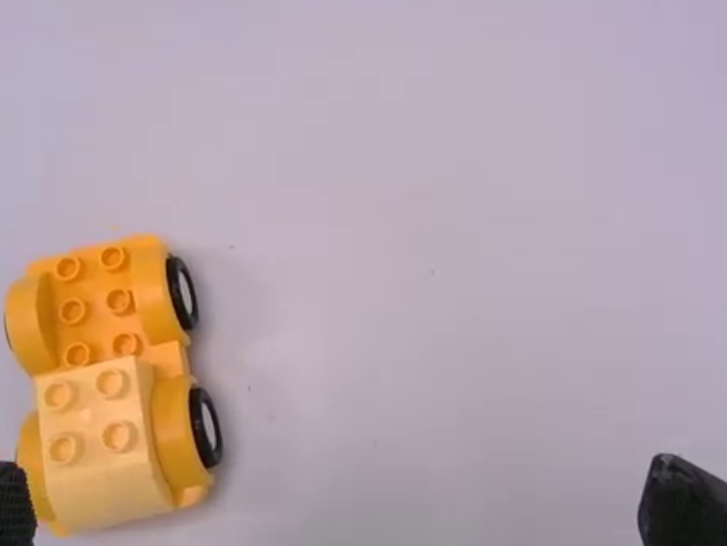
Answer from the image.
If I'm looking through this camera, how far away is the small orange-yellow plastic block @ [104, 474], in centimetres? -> 18.3 centimetres.
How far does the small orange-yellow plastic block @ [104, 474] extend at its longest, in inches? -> 1.9 inches.
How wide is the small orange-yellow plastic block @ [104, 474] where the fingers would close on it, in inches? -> 1.2 inches.
